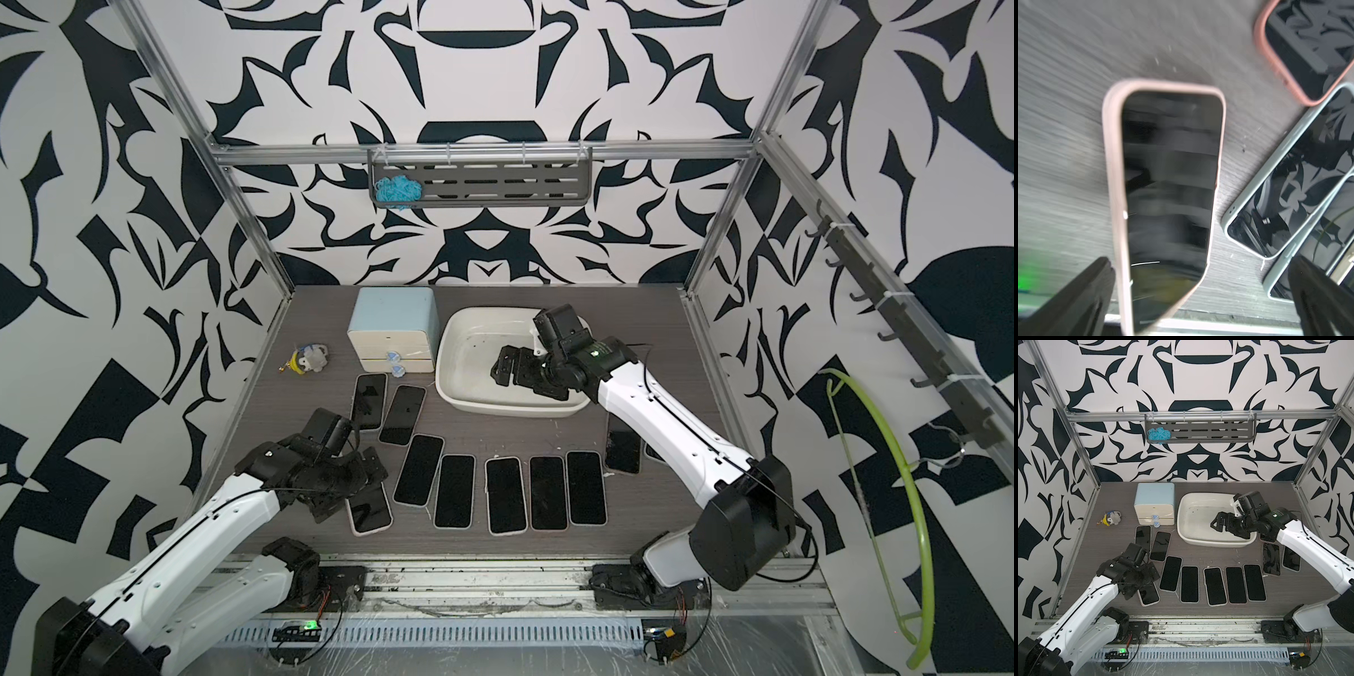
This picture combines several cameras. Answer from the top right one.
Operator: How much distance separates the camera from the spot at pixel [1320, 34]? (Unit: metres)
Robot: Its depth is about 0.120 metres.
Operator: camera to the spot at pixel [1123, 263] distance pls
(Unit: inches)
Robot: The spot at pixel [1123, 263] sits about 4.8 inches away.
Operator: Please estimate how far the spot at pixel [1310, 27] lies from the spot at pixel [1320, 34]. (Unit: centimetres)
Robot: Around 0.9 centimetres.
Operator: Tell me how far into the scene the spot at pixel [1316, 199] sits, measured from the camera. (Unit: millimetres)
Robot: Close to 167 millimetres.
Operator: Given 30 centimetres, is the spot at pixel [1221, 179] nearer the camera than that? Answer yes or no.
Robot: Yes
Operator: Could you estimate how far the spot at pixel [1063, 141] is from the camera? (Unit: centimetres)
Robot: Around 11.3 centimetres.
